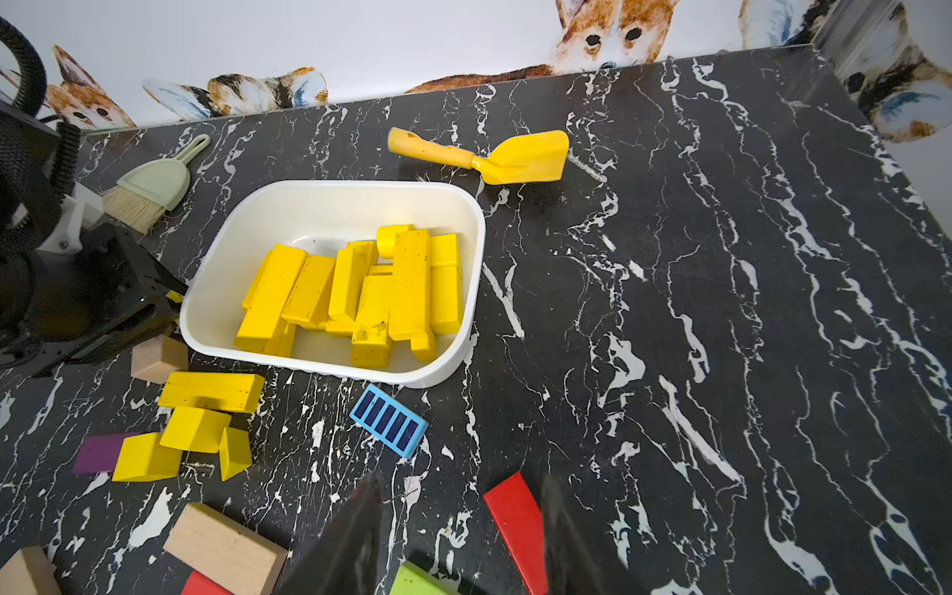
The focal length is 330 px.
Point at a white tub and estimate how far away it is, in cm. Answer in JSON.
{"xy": [312, 215], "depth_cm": 34.4}
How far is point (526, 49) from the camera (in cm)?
43.6
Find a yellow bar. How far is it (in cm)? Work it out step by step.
Location: (305, 308)
Edge pixels: (300, 325), (327, 257)
Size in pixels = sqrt((327 - 300)^2 + (325 - 257)^2) = 73 px
Actual size: about 6.1 cm
Distance from the camera = focal length * actual size / size in pixels = 330 * 6.1 / 73 = 27.6 cm
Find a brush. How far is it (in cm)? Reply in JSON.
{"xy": [147, 193], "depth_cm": 44.1}
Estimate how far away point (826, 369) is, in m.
0.240
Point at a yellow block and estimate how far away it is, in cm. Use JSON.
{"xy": [150, 461], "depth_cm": 26.3}
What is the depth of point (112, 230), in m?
0.237
